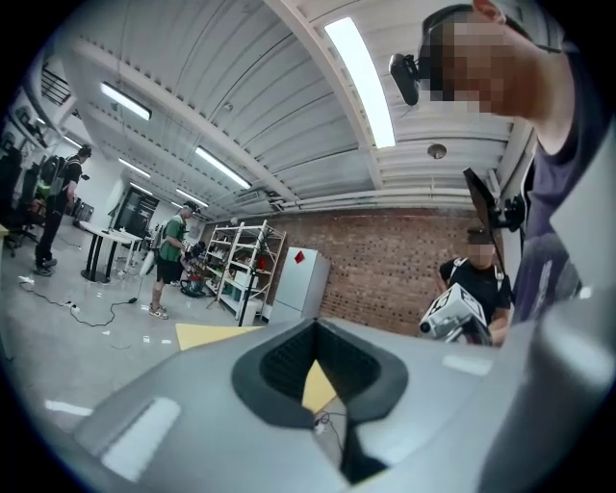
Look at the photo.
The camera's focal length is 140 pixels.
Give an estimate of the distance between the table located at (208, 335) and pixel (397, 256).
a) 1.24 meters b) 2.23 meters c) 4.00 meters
b
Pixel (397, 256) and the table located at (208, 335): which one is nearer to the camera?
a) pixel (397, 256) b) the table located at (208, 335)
b
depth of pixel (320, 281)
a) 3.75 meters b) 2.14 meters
b
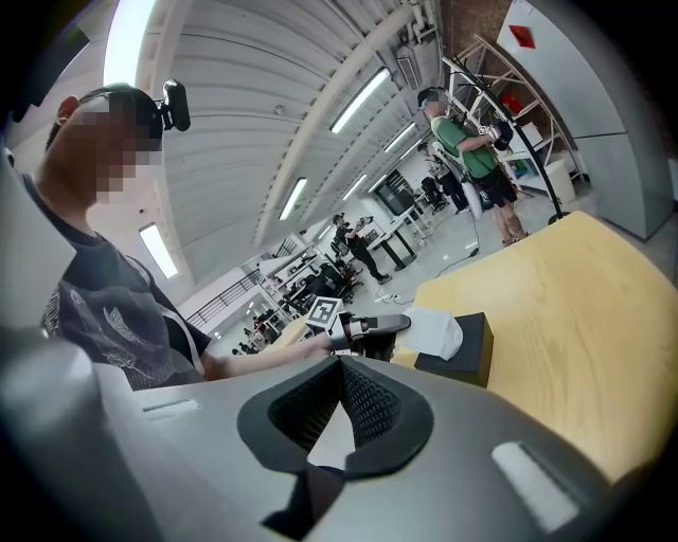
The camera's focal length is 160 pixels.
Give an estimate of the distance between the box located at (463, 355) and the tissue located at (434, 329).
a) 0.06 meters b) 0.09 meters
a
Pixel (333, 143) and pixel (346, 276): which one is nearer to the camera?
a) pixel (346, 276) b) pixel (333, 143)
b
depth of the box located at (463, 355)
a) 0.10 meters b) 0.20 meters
b
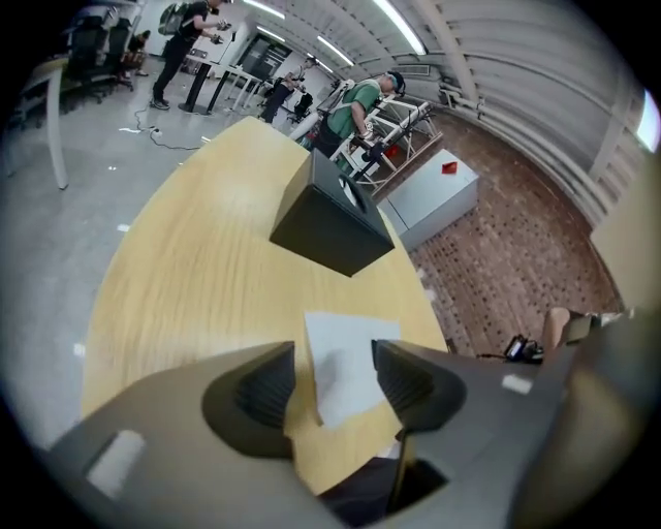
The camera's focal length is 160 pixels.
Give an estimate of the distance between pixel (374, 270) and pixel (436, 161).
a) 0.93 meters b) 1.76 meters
b
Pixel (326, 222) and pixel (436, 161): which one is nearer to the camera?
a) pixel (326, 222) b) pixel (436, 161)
a
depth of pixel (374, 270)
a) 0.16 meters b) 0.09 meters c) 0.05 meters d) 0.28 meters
d
